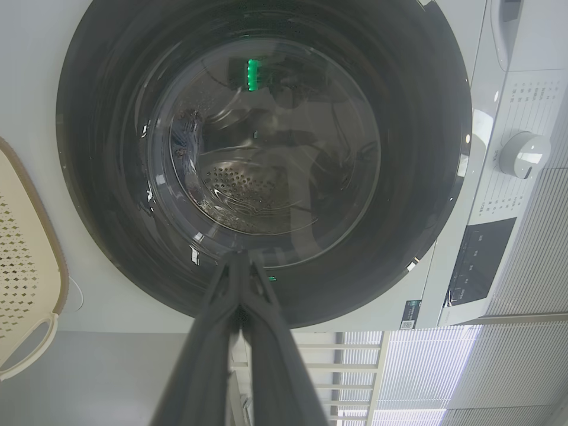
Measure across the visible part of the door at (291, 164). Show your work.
Actual span ≈ 47.6 cm
Edge pixels: (61, 164), (461, 164)
Span in the image = 461 - 61 = 400 px
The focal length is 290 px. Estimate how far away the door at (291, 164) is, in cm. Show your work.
Depth = focal length * actual span / span in the image = 290 * 47.6 / 400 = 34.5 cm
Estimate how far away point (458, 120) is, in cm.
29.9
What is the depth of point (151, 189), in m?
0.396
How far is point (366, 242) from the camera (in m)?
0.395
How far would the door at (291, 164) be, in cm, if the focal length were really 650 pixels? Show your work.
Depth = focal length * actual span / span in the image = 650 * 47.6 / 400 = 77.3 cm
